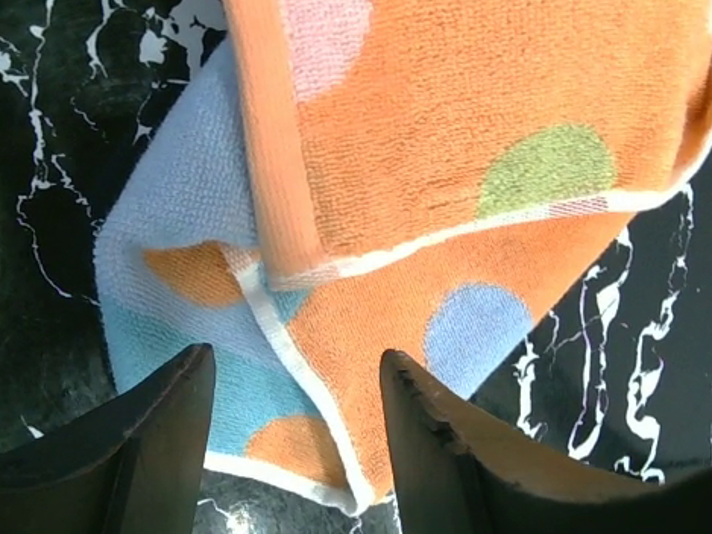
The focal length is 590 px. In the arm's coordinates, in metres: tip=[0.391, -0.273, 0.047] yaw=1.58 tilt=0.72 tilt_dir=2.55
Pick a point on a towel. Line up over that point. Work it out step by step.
Towel: at (439, 111)
Spot straight below the gripper: (265, 340)
Offset right in the image ≈ 0.035 m
Offset up in the image ≈ 0.062 m
Image right, in the arm's axes = (cos(yaw), sin(yaw)) = (cos(1.58), sin(1.58)) = (-0.009, 1.000)
Image up, in the arm's axes = (-sin(yaw), cos(yaw)) = (-1.000, -0.009)
Move = offset right * image right + offset up * image up = 0.035 * (-0.009, 1.000) + 0.062 * (-1.000, -0.009) = (-0.062, 0.034) m
New position = tip + move = (0.391, -0.273) + (-0.062, 0.034) = (0.329, -0.239) m
Distance to move = sqrt((-0.062)^2 + 0.034^2) = 0.071 m
Lined up already (within 0.02 m)? 0.071 >= 0.02, so no
